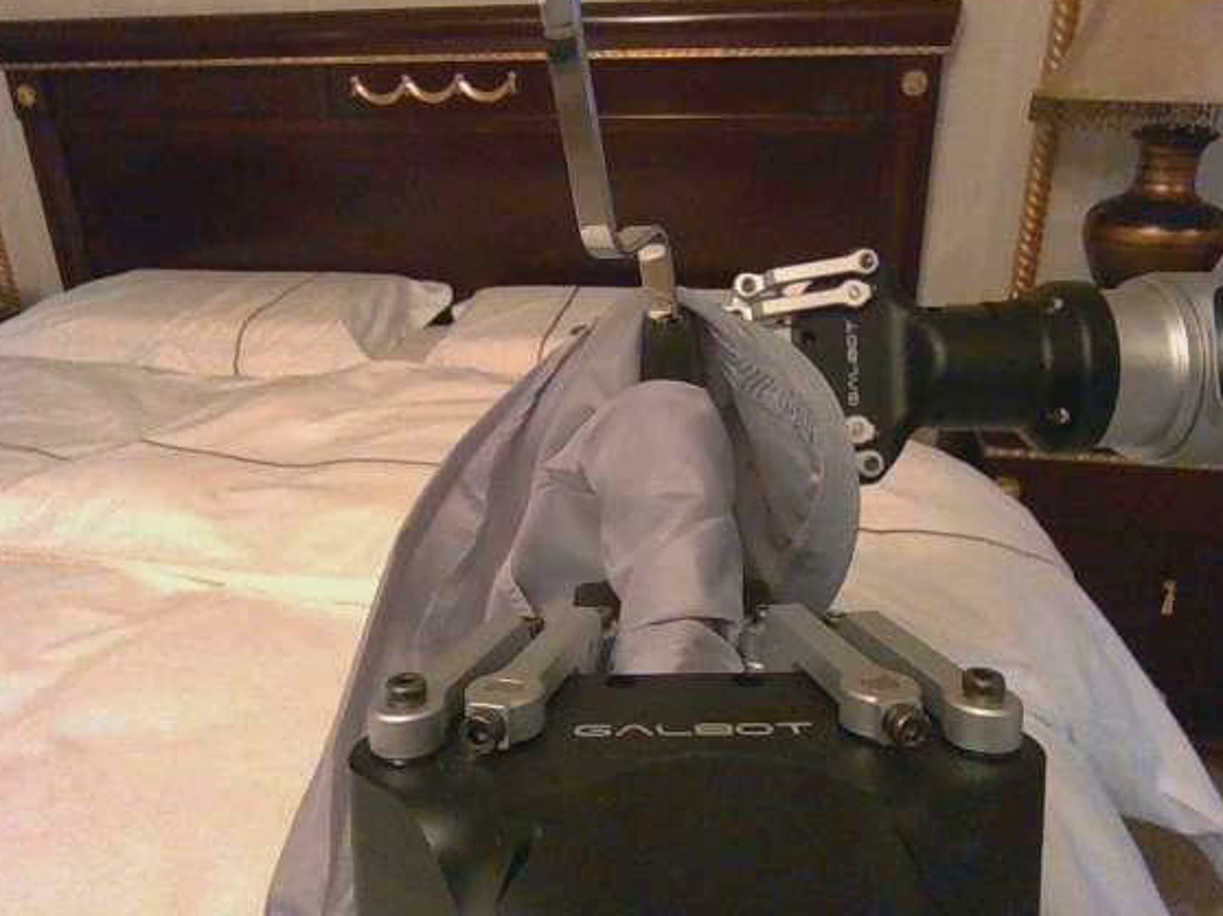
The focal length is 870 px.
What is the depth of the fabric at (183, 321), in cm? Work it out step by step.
Actual size ≈ 76.9 cm
Edge pixels: (14, 318), (420, 327)
Size in the image = √((420 − 14)² + (327 − 318)²) = 406 px
Depth = focal length × actual size ÷ size in the image = 870 × 76.9 ÷ 406 = 164.8 cm
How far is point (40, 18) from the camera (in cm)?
186.9
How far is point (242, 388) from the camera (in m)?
1.23
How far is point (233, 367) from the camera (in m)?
1.56
